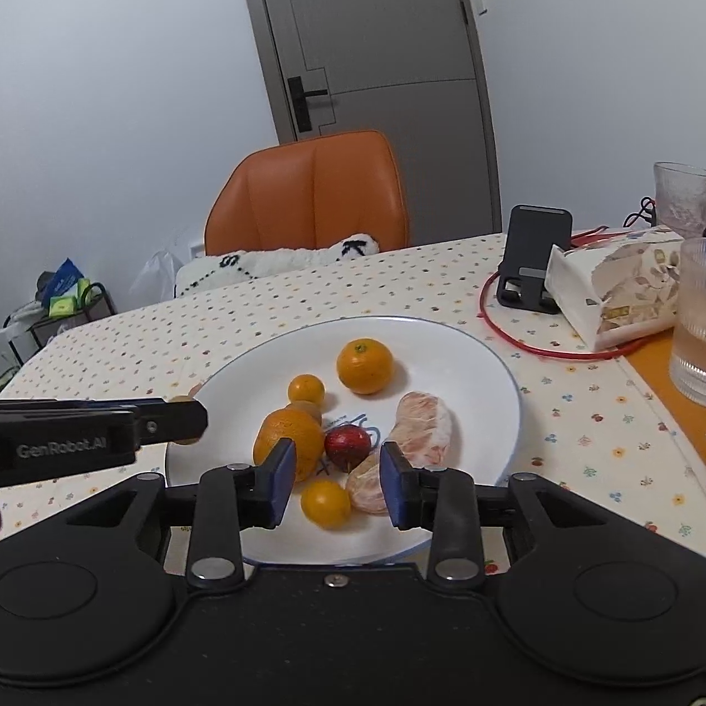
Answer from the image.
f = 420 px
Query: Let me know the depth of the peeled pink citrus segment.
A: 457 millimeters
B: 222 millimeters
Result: B
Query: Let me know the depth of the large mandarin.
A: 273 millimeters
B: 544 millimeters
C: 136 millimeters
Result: A
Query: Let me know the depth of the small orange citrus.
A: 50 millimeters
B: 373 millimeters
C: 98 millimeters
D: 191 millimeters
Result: D
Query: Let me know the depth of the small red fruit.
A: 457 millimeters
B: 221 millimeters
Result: B
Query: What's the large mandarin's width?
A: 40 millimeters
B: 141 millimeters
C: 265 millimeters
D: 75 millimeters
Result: A
